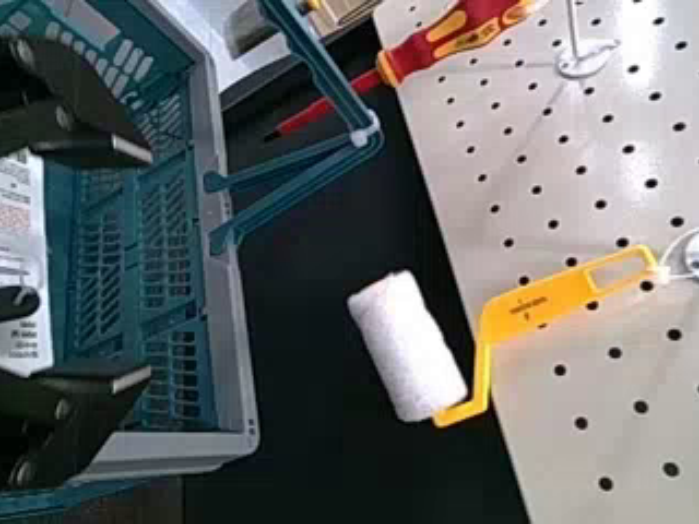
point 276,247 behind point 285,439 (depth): 3.6 inches.
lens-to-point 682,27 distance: 12.0 inches.
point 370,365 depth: 13.0 inches.
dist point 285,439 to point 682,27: 15.3 inches.
